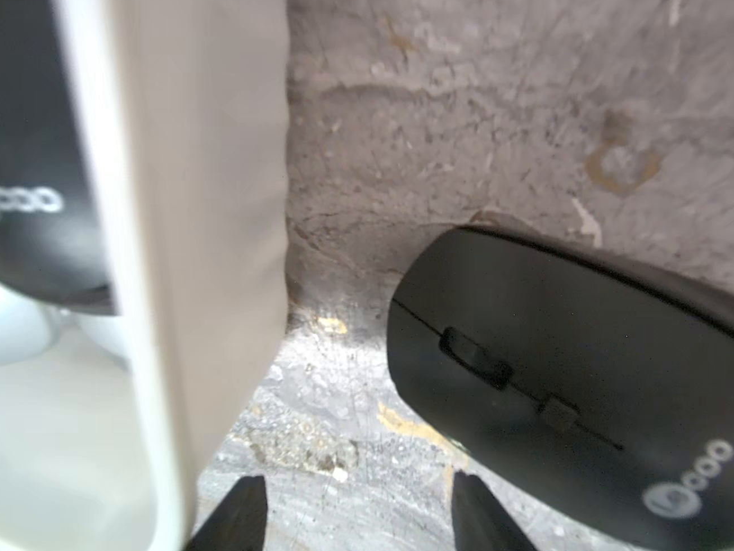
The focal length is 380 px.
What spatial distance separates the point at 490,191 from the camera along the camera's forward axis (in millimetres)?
96

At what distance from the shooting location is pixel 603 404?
0.082 m

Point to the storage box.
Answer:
[200,240]

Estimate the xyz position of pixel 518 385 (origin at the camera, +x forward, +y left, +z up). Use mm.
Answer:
(86, -34, -23)

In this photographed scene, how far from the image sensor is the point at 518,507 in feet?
0.421

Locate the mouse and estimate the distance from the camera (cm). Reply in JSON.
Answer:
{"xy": [609, 392], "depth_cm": 8.1}

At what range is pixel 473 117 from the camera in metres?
0.092

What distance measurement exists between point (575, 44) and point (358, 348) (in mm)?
93

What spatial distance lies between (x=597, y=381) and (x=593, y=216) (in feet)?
0.120

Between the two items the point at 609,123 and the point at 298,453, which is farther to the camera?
the point at 298,453

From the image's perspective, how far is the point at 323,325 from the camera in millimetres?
124

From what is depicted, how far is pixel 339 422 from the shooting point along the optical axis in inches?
5.38

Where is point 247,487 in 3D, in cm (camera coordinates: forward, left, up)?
(8.4, 2.7, -4.4)

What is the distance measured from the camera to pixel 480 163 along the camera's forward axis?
9.5 cm

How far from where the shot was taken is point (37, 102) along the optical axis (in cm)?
5.4

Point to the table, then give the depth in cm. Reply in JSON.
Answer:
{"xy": [603, 93], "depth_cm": 8.4}

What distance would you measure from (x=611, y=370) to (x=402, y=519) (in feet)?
0.336

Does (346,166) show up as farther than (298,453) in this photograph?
No

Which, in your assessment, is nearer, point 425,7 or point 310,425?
point 425,7

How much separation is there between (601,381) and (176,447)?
0.084 m
